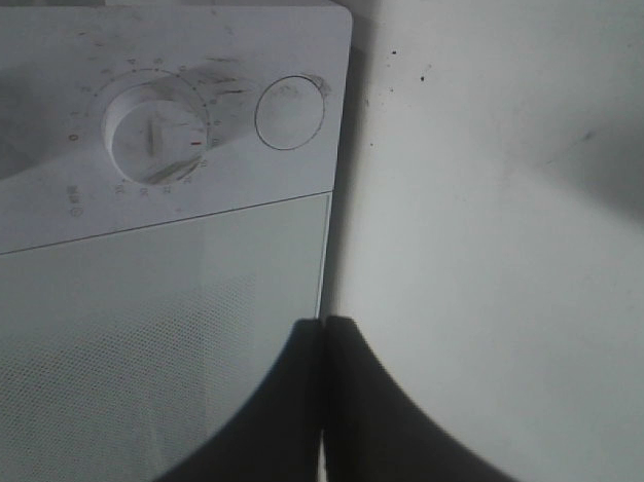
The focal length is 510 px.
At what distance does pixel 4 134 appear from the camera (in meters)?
0.19

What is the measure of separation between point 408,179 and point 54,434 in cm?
22.1

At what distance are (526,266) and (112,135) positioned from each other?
160mm

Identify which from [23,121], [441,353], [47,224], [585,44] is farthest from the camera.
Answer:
[441,353]

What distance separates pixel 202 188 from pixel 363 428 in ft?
0.60

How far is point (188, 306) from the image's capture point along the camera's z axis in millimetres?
271

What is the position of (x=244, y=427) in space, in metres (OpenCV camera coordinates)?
(-0.011, 0.027, 0.075)

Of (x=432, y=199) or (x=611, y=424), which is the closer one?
(x=611, y=424)

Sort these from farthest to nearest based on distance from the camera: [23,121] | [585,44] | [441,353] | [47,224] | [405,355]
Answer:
[405,355], [441,353], [47,224], [23,121], [585,44]

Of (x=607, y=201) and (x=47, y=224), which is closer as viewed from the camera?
(x=607, y=201)

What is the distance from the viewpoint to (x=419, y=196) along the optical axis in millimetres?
240

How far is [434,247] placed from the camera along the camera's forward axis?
0.779ft

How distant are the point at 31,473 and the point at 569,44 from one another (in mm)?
311

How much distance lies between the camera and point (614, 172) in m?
0.15

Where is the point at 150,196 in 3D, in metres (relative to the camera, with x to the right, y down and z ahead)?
(-0.076, -0.020, 0.228)

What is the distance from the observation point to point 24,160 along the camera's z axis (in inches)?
7.64

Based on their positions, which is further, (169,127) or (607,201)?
(169,127)

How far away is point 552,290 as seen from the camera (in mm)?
184

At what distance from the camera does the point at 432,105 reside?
0.22 metres

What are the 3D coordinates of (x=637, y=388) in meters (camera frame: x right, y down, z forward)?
(0.098, 0.046, 0.163)

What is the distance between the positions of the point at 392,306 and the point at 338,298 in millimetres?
60

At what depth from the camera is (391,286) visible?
276 mm

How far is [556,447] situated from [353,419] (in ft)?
0.51
